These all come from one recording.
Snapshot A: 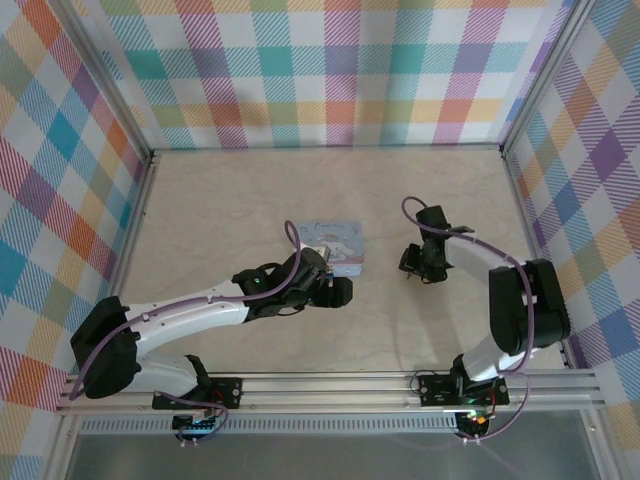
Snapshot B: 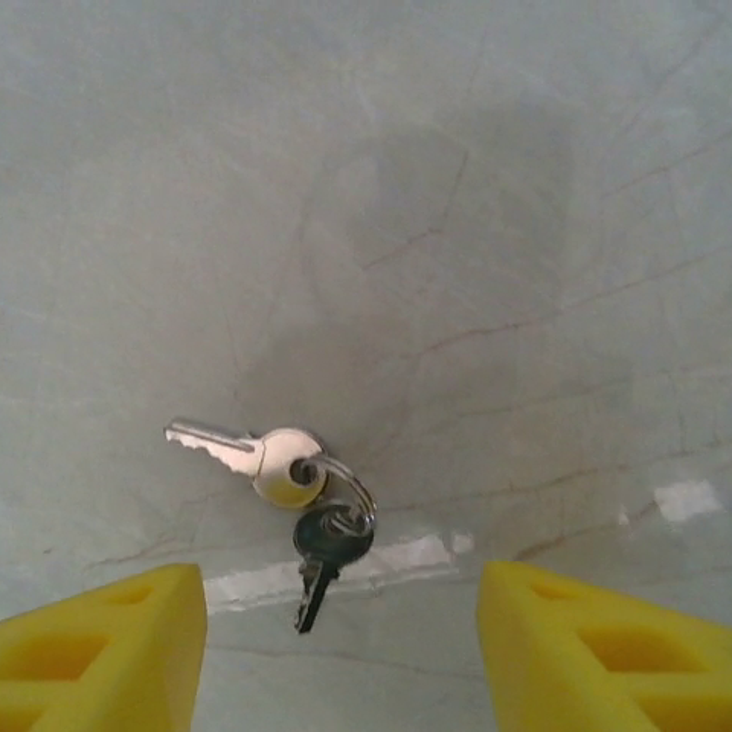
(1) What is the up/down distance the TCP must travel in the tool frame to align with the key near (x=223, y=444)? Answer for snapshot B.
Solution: 1.4 cm up.
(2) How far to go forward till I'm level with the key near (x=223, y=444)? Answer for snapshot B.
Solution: 2.0 cm.
